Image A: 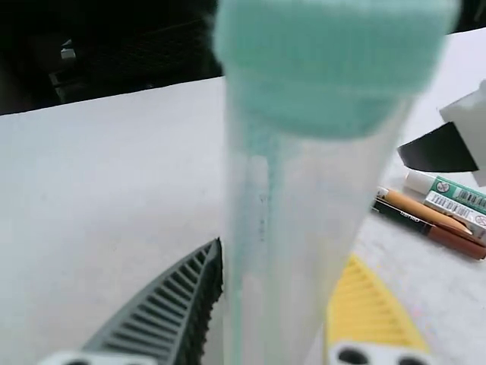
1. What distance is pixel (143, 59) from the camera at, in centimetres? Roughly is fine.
Roughly 72 cm.
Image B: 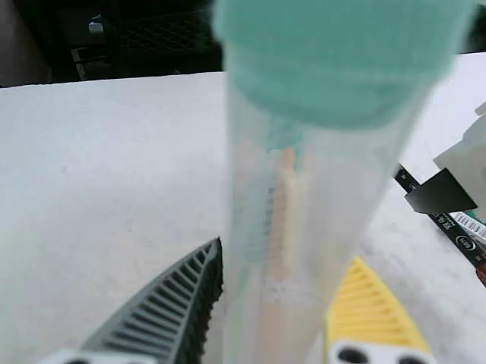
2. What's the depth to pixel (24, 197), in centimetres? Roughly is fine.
It's 30 cm away.
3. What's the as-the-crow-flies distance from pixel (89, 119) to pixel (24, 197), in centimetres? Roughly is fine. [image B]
12 cm
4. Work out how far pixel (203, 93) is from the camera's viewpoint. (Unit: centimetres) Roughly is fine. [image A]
44 cm from the camera.
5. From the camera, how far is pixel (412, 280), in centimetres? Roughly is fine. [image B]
About 25 cm.
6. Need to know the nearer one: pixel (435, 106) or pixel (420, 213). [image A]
Pretty sure it's pixel (420, 213).
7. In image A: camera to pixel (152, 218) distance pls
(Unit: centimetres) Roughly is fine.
Looks like 30 cm.
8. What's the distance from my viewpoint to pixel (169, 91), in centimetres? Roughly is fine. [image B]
That's 42 cm.
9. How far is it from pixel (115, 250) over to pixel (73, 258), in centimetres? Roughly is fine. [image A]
About 3 cm, straight-line.
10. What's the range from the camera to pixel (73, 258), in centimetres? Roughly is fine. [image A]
Close to 28 cm.
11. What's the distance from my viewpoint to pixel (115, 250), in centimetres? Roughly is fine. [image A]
It's 28 cm away.
